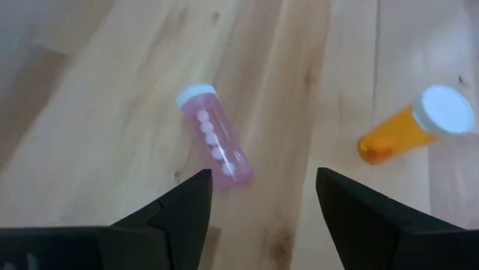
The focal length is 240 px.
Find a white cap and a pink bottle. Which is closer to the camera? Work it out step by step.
White cap: pixel (443, 109), depth ≈ 11.5 cm
Pink bottle: pixel (198, 104), depth ≈ 15.6 cm
Depths: 11.5 < 15.6
Closer to the camera: white cap
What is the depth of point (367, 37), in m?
0.213
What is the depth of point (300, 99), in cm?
18.1
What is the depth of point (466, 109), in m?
0.116
